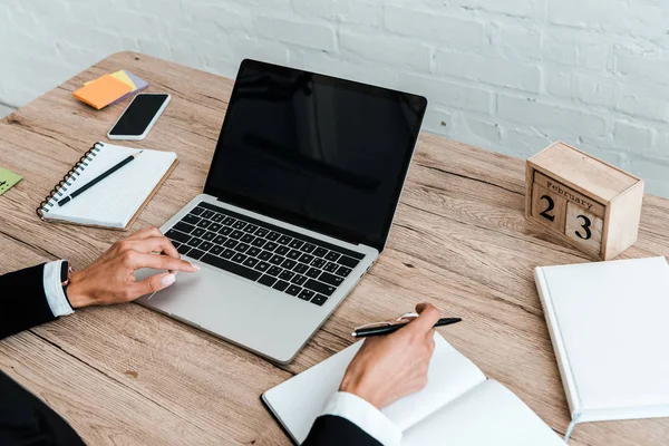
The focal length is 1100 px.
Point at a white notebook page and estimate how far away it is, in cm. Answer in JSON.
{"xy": [403, 411], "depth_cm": 127.3}
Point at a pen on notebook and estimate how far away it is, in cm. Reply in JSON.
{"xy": [396, 327], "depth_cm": 132.5}
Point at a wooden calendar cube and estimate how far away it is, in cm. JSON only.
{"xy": [583, 200], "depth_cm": 142.0}
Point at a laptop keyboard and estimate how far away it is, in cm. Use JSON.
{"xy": [263, 253], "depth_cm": 149.7}
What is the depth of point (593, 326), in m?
1.34
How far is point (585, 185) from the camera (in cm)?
141.8
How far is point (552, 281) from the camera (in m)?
1.41
